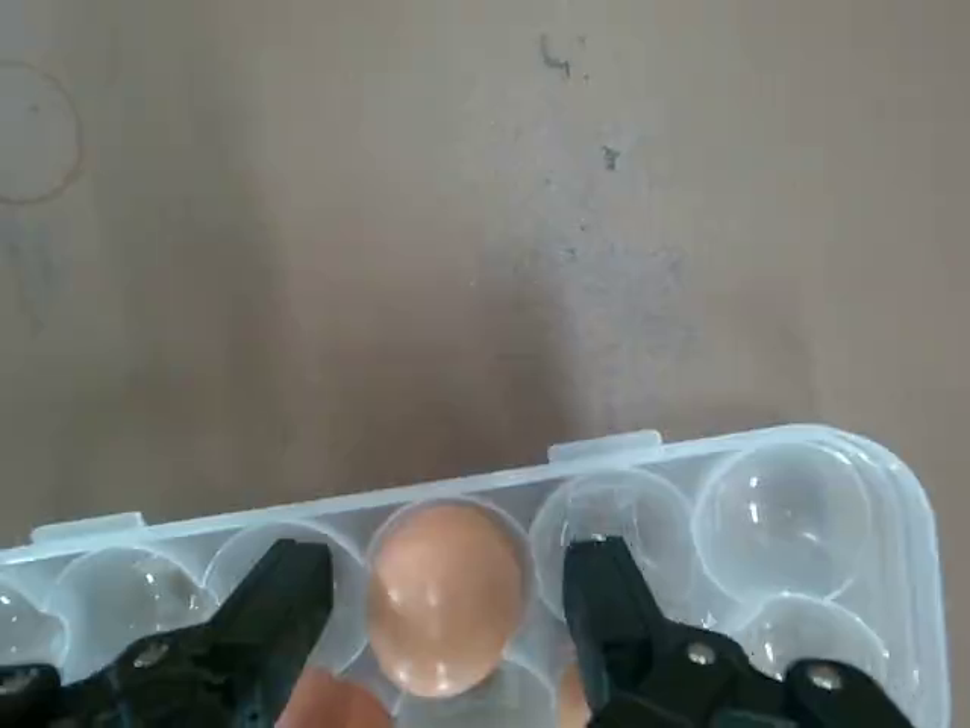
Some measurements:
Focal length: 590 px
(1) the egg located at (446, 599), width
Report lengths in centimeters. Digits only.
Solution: 4.1
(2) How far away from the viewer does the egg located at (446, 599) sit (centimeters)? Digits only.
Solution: 14.7
